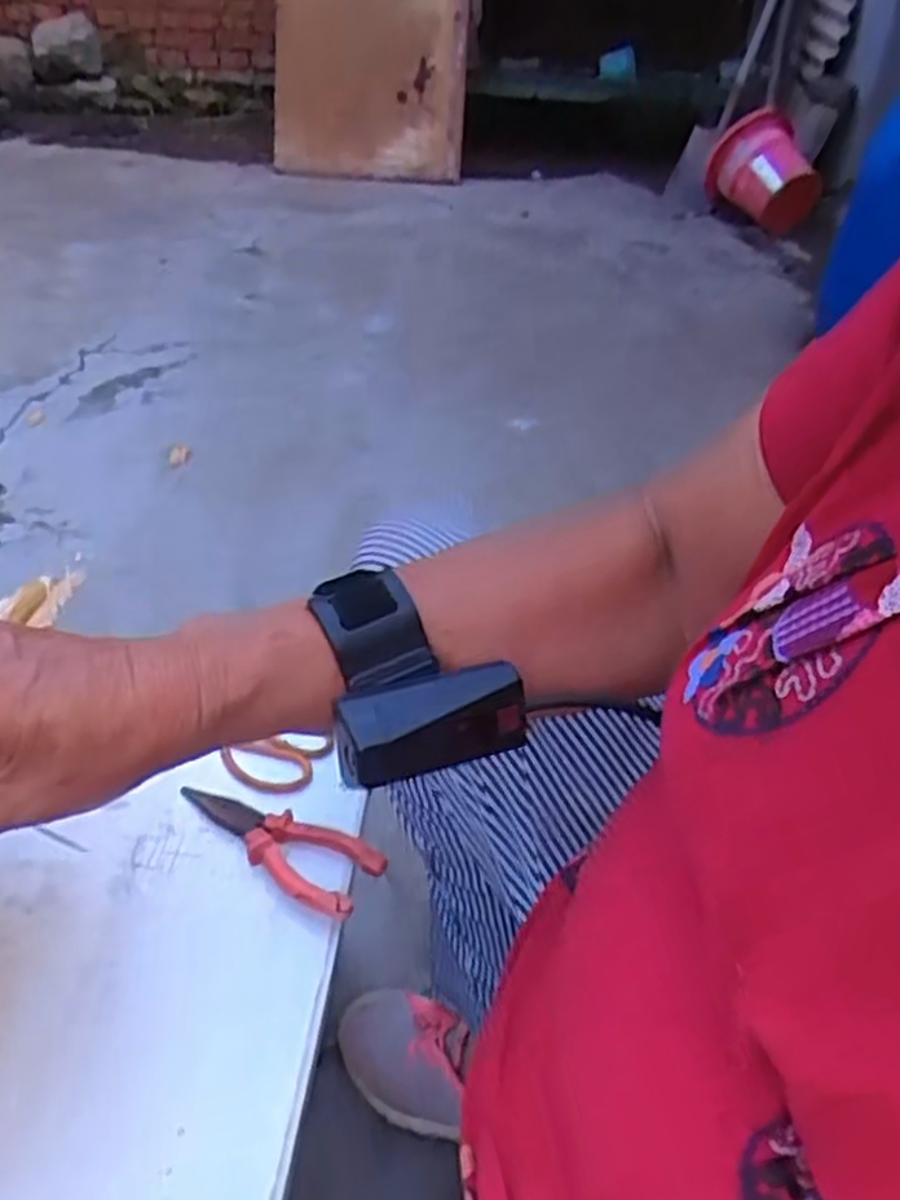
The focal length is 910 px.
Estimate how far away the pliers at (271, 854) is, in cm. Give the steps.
Edges: (181, 793), (383, 874)
Physical span parallel to the image plane ≈ 14.2 cm
Apparent span = sqrt((383 - 181)^2 + (874 - 793)^2) = 218 px
Depth = focal length * physical span / apparent span = 910 * 14.2 / 218 = 59.3 cm
